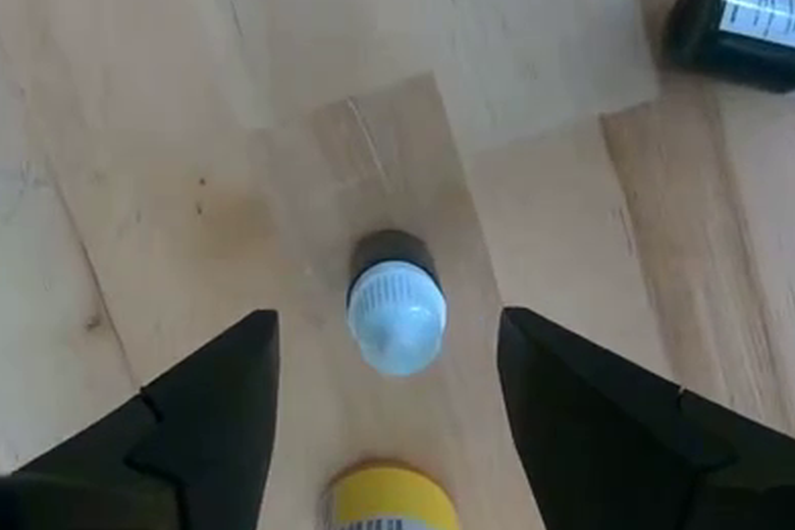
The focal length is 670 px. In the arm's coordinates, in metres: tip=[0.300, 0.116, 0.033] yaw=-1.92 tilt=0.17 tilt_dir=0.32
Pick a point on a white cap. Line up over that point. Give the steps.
White cap: pixel (396, 298)
Where the gripper would land: (406, 341)
Offset right in the image ≈ -0.002 m
Offset up in the image ≈ 0.006 m
Image right, in the arm's axes = (cos(yaw), sin(yaw)) = (cos(-1.92), sin(-1.92)) = (-0.342, -0.940)
Image up, in the arm's axes = (-sin(yaw), cos(yaw)) = (0.940, -0.342)
Move = offset right · image right + offset up · image up = -0.002 · (-0.342, -0.940) + 0.006 · (0.940, -0.342) = (0.006, 0.000) m
New position = tip + move = (0.300, 0.116) + (0.006, 0.000) = (0.306, 0.116) m
Length of the move = √(0.006² + 0.000²) = 0.006 m
Already lined up (within 0.02 m)? 0.006 < 0.02, so yes
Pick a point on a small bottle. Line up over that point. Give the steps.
Small bottle: pixel (763, 37)
Where the gripper would land: (406, 341)
Offset right in the image ≈ 0.063 m
Offset up in the image ≈ 0.049 m
Image right, in the arm's axes = (cos(yaw), sin(yaw)) = (cos(-1.92), sin(-1.92)) = (-0.342, -0.940)
Image up, in the arm's axes = (-sin(yaw), cos(yaw)) = (0.940, -0.342)
Move = offset right · image right + offset up · image up = 0.063 · (-0.342, -0.940) + 0.049 · (0.940, -0.342) = (0.025, -0.076) m
New position = tip + move = (0.300, 0.116) + (0.025, -0.076) = (0.325, 0.040) m
Length of the move = √(0.025² + (-0.076)²) = 0.080 m
Already lined up (within 0.02 m)? 0.080 ≥ 0.02, so no
